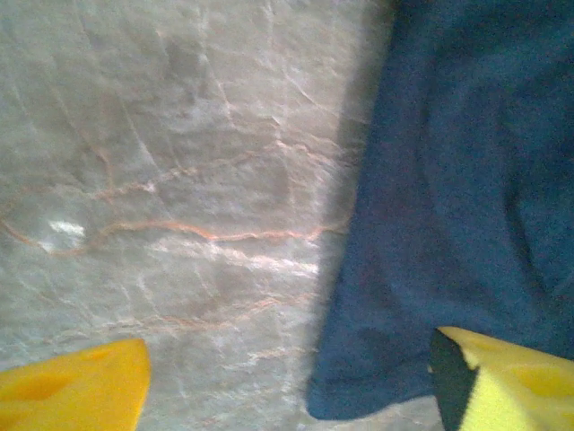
Operator: Can you tell how far point column 533, row 33 is from the camera?
Robot: 14.5 cm, roughly.
Operator: How far into the scene is point column 275, row 265, counting from the camera?
Robot: Looks like 15.1 cm.
Operator: Tell me how far it is between point column 336, row 198 and point column 98, row 181.
Robot: It comes to 9.0 cm.
Operator: Find the distance between point column 305, row 85 and the camera.
Robot: 12.9 cm from the camera.
Operator: How far apart, point to point, are point column 533, row 33 and point column 305, row 85?
Robot: Just about 10.1 cm.
